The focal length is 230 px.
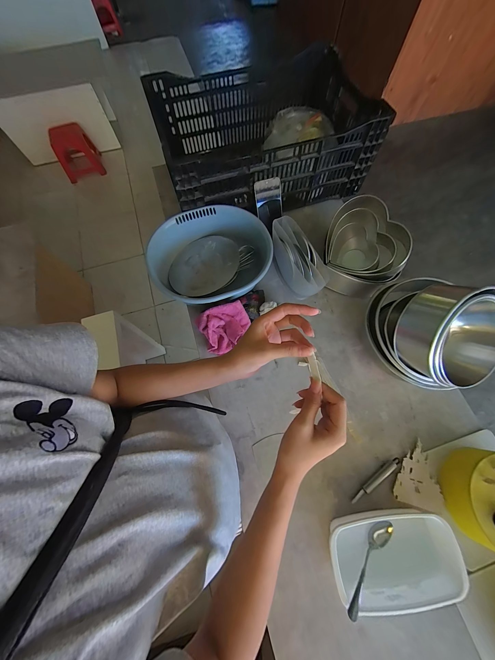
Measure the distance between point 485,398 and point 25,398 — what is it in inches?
67.96

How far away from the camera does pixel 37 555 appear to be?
14.8cm

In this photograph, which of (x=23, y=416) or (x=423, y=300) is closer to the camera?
(x=23, y=416)

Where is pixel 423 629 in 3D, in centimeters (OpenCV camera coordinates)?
(30.7, 52.4, 40.6)

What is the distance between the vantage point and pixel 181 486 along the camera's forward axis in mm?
282

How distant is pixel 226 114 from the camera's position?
803 mm

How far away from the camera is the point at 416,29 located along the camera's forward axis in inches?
59.41

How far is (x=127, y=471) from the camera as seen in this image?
238 mm

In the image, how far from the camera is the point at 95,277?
151.6 centimetres

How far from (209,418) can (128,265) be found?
1412 mm

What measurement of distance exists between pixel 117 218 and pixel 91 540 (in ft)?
6.844

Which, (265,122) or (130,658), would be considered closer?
(130,658)

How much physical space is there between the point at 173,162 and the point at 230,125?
18.09 inches

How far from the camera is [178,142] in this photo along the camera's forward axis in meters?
0.838

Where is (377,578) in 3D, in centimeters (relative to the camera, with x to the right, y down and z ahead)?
(25.5, 48.7, 45.5)

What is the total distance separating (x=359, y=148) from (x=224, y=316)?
1.988 ft

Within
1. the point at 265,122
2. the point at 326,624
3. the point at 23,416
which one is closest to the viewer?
the point at 23,416

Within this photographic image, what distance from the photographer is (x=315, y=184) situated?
72.2cm

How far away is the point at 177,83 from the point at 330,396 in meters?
0.961

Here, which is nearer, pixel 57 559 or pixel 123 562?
pixel 57 559

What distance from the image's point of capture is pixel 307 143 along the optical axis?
599mm

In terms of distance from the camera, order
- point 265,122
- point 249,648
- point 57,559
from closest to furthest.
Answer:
point 57,559 → point 249,648 → point 265,122

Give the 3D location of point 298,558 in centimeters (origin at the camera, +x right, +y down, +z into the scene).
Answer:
(10.2, 45.4, 46.1)
